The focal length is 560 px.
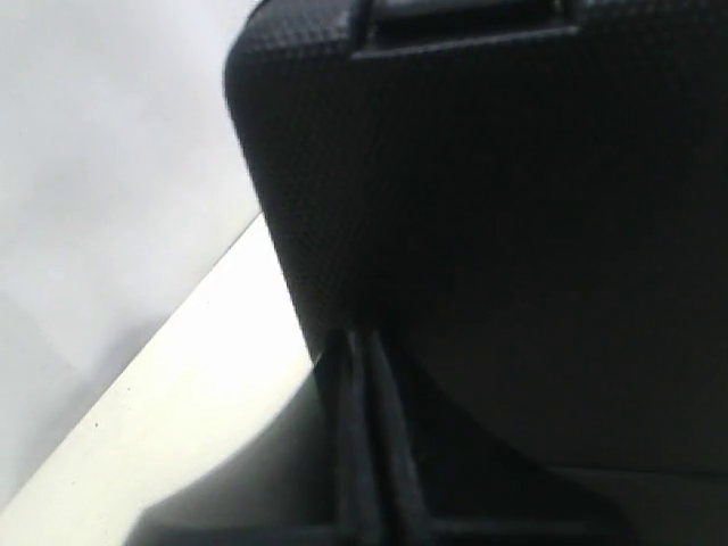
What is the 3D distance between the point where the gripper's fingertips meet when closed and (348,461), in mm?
51

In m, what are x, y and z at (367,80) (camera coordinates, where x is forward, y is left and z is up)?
(0.087, -0.001, 0.026)

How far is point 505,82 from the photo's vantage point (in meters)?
0.085

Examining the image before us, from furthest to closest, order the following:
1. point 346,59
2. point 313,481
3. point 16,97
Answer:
point 16,97
point 346,59
point 313,481

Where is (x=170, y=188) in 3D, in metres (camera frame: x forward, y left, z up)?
(0.383, 0.131, 0.041)

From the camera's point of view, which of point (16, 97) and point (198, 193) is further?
point (198, 193)

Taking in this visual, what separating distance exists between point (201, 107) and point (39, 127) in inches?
4.88

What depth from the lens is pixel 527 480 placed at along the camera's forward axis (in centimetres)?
6.1

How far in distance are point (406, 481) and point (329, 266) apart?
54mm

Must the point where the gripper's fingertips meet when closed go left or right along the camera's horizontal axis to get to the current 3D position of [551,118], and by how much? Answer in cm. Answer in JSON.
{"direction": "right", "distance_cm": 2.8}

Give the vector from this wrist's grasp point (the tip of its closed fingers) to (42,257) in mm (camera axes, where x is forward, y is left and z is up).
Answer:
(186, 174, 26)

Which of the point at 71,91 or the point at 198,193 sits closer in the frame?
the point at 71,91

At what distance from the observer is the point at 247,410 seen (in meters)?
0.310

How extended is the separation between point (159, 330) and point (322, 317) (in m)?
0.285

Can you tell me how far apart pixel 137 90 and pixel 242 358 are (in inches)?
7.06

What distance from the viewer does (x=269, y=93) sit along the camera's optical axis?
0.089m

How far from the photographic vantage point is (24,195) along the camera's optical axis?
0.295 meters

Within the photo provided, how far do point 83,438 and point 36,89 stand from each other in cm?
19.2

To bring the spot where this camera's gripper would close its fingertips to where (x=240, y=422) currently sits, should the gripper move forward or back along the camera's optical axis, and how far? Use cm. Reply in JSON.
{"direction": "forward", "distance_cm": 18.6}

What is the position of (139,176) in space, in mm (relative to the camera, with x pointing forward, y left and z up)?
(359, 142, 45)

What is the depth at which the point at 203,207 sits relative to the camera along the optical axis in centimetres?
41.3

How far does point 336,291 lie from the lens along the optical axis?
113 millimetres

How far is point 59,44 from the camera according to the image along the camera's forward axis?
0.998 ft

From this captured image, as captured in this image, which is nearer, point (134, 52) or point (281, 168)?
point (281, 168)

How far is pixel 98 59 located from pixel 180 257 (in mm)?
137

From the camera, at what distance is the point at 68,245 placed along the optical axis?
31.9 cm

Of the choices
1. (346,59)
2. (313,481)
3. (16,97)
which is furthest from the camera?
(16,97)
